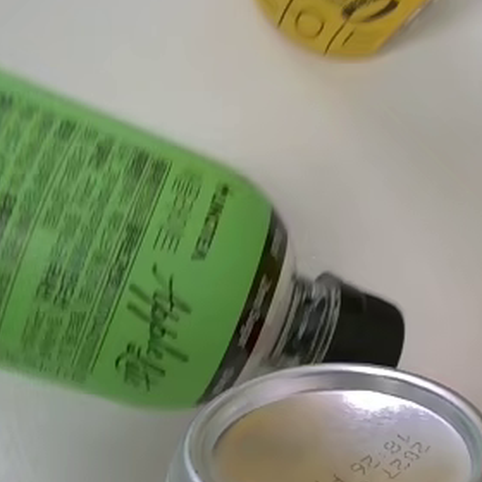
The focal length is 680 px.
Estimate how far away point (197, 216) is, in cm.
14.1
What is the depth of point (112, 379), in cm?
14.4
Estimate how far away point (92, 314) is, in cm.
13.4
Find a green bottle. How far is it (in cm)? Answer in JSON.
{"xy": [37, 233], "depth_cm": 12.8}
